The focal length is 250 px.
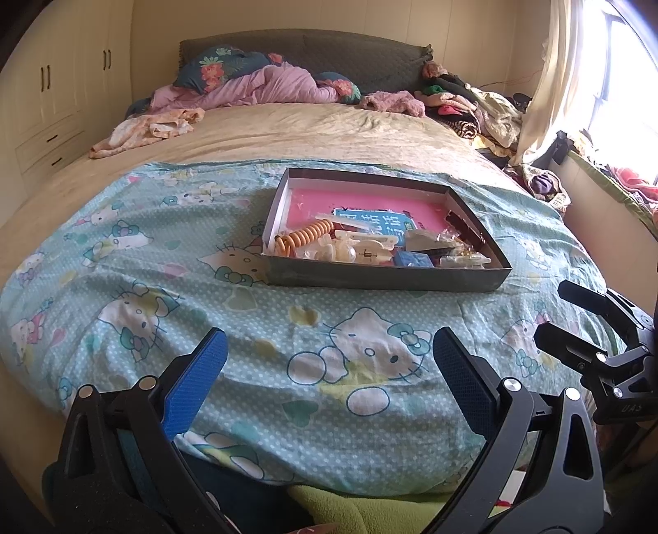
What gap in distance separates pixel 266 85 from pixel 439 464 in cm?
163.7

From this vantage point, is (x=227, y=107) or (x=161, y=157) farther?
(x=227, y=107)

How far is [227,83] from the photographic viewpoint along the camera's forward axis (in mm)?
1089

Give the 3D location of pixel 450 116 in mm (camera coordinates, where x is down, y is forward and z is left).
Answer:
(-1003, 1385, -832)

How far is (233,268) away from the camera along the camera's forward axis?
266 mm

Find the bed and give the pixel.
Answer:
[329, 127]

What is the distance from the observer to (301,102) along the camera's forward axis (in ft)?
4.217

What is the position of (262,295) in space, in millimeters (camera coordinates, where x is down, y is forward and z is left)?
(33, 242, 66)

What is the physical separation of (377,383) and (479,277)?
0.569 ft

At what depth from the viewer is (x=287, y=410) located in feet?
0.564

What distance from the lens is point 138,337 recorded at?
0.189 m

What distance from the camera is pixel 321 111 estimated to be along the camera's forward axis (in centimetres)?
110.5

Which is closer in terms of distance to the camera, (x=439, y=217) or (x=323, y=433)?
(x=323, y=433)

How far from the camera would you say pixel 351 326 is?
0.764 feet

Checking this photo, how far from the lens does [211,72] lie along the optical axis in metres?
0.953

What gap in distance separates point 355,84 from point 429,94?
0.572 meters

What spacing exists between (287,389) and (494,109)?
207.1 cm

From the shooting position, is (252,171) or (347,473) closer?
(347,473)

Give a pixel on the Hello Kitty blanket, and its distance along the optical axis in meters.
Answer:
(143, 287), 0.214 meters
